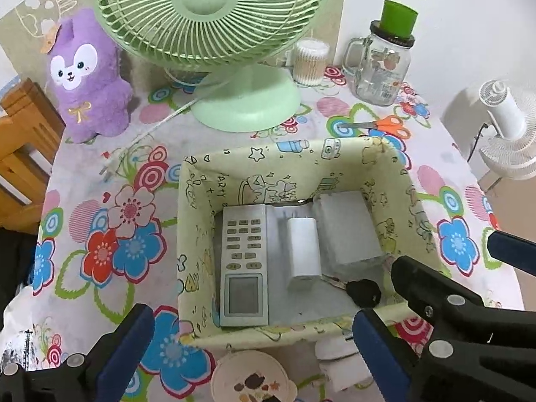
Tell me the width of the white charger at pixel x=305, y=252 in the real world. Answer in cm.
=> 2.8 cm
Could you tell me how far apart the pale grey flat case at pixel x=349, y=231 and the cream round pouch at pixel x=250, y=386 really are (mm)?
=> 176 mm
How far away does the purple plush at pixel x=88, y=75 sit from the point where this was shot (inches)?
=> 10.2 in
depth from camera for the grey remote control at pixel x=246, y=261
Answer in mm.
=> 241 mm
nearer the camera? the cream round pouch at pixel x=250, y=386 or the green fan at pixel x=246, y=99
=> the cream round pouch
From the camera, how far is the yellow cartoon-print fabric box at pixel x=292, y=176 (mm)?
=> 235 mm
